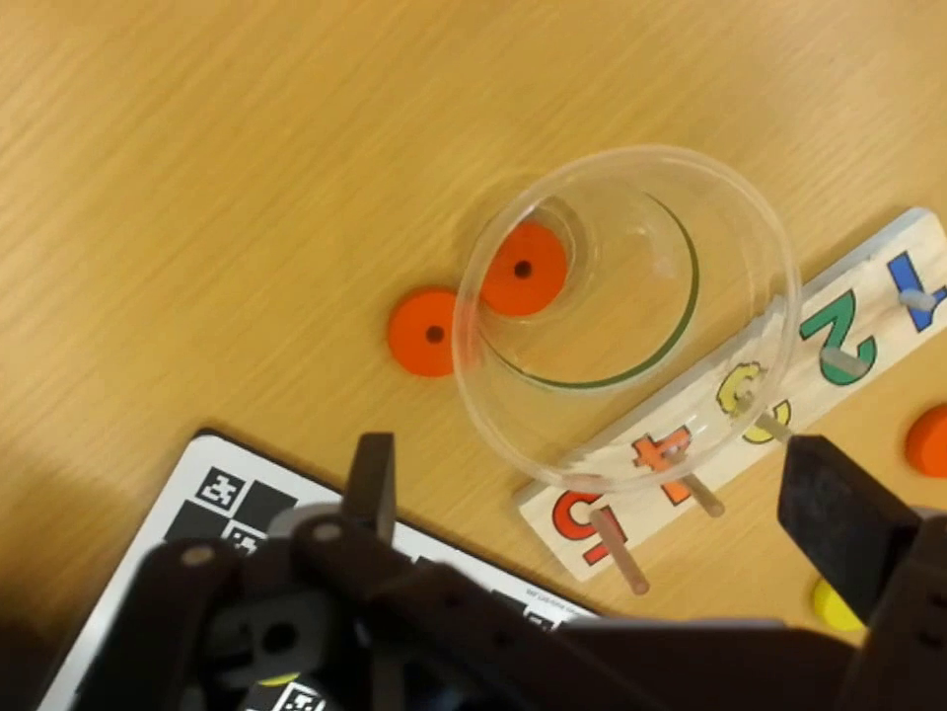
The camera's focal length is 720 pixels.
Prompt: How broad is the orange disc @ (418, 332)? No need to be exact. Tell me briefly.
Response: Edge to edge, the orange disc @ (418, 332) spans 25 mm.

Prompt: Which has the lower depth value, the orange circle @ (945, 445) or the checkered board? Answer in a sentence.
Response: Between the orange circle @ (945, 445) and the checkered board, the one that comes first in depth is the checkered board.

